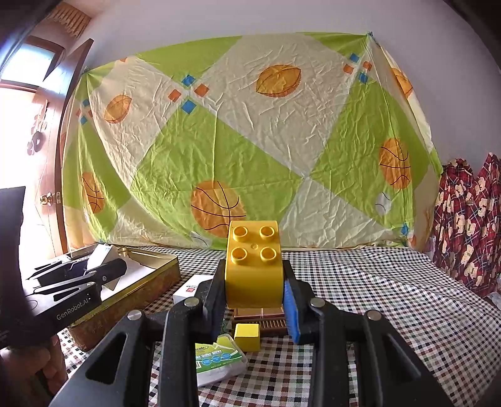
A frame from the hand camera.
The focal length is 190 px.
Input: Horizontally in the image, is the white box at <188, 289> on the left or the right of the checked cloth at <348, 276>?
A. right
B. left
Output: B
Input: The little yellow cube at <247, 339> remains still. In the picture, must the checked cloth at <348, 276> travel down or up to get to it?
A. down
B. up
Output: A
Input: Getting the yellow studded plastic block at <254, 270> to the checked cloth at <348, 276> means moving it which way on screen, right or left?
A. left
B. right
Output: B
Input: For a robot that picked up the little yellow cube at <247, 339>, which way would it carry it to reach the checked cloth at <348, 276>, left or right in the frame?
A. left
B. right
Output: B
